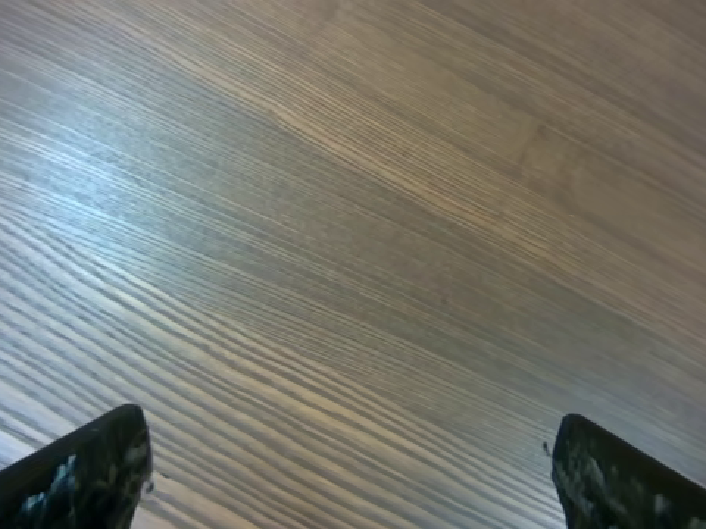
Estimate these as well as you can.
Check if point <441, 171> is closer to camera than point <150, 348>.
no
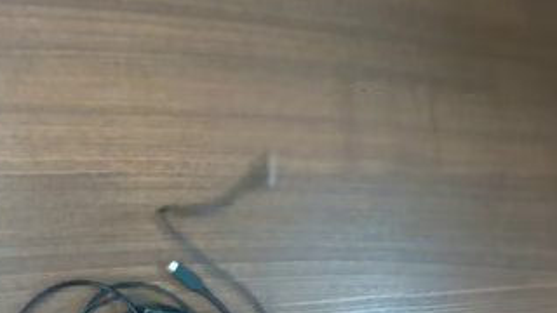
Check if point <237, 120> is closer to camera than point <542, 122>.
yes
